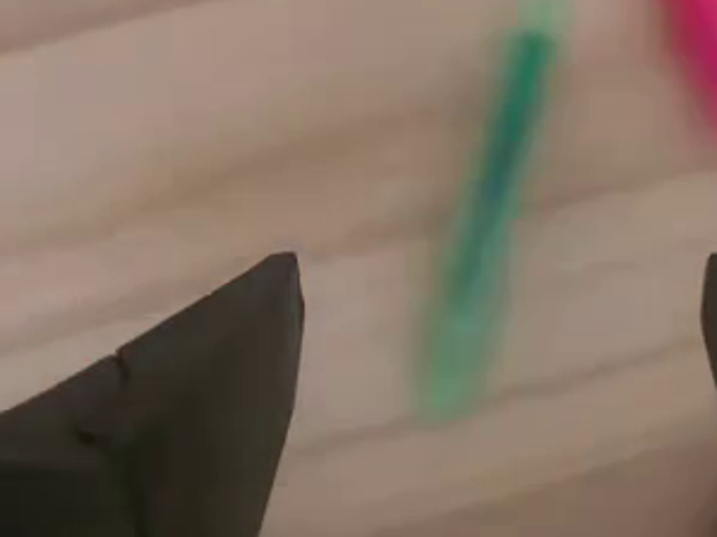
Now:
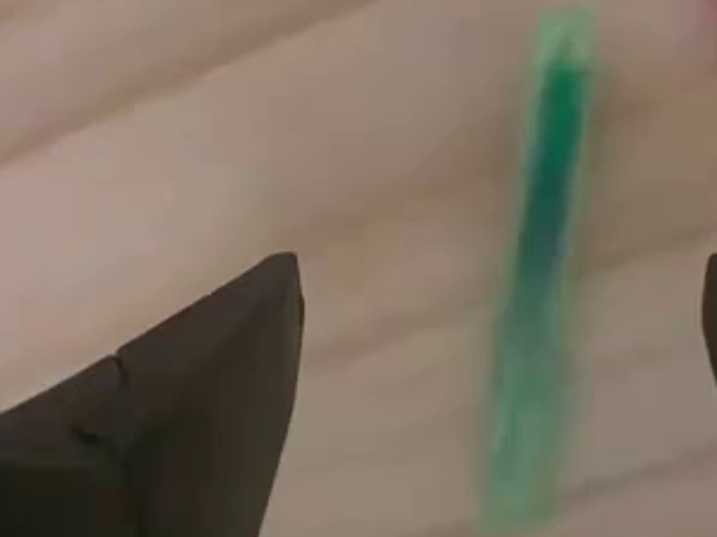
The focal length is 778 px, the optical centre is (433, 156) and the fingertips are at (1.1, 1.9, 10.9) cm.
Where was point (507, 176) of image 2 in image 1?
[462, 124]
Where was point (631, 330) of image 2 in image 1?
[558, 260]
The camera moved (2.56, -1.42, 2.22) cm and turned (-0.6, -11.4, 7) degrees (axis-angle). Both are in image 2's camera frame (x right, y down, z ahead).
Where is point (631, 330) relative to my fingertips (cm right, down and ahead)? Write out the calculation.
Match in image 1: (558, 260)
Lens distortion: small
With the camera's turn undone = (558, 260) rotated by (0.6, 11.4, -7) degrees = (736, 231)
Parallax in x = 736 - 631 = 105 px
Pixels from centre = 736 - 433 = 303 px
Depth = (focal length * move right - pixels from centre * move ahead) / parallax = (778 * 2.56 - 303 * 2.22) / 105 = (1991.68 - 672.66) / 105 = 1319.02 / 105 = 12.6 cm
Right of the camera = (x - centre x) * depth / focal length = (631 - 433) * 12.6 / 778 = 3.2 cm
Down from the camera = (y - centre y) * depth / focal length = (330 - 156) * 12.6 / 778 = 2.8 cm
From the fingertips = (right, down, depth) - fingertips = (3.2, 2.8, 12.6) - (1.1, 1.9, 10.9) = (2.1, 0.9, 1.7) cm
If I closed now, would that point be between the fingertips? maybe
